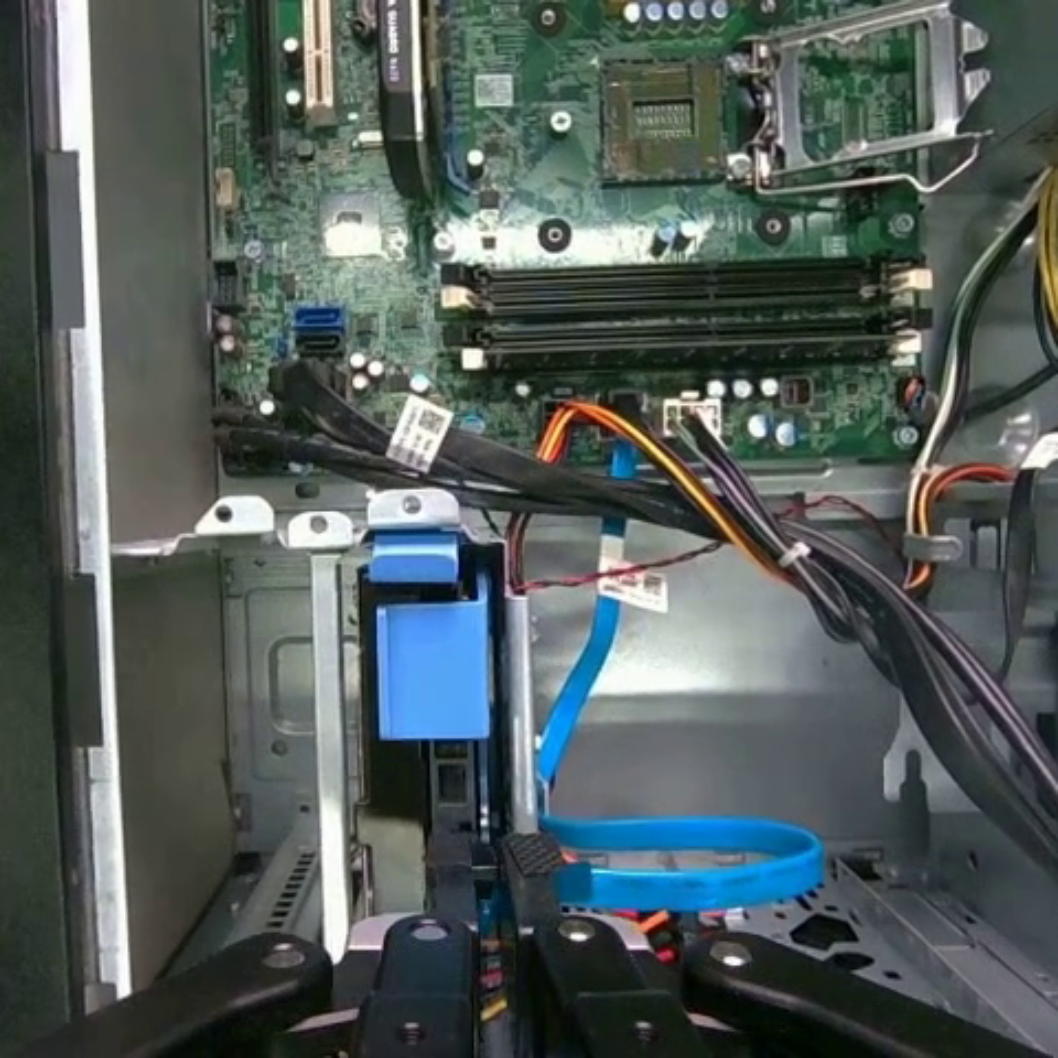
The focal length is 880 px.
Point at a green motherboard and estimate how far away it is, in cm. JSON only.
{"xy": [585, 208], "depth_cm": 30.1}
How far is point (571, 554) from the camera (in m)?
0.323
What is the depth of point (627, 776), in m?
0.325
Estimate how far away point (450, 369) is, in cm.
30.2
